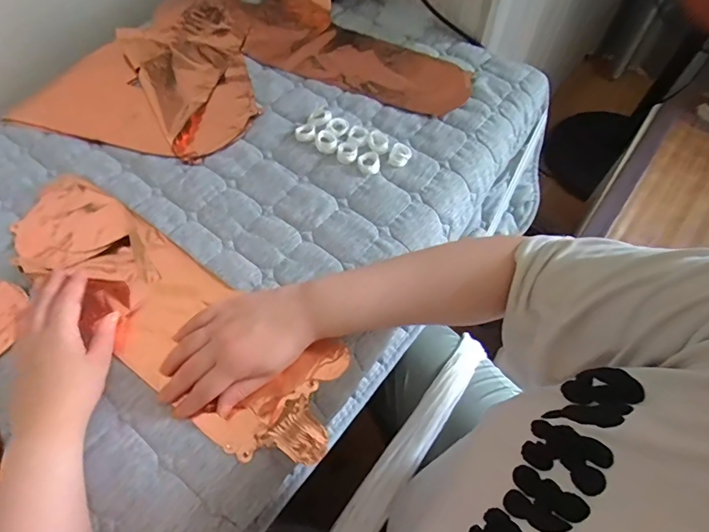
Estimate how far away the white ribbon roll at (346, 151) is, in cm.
56.2
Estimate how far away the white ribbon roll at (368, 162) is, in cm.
55.3
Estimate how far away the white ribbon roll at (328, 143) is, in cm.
57.1
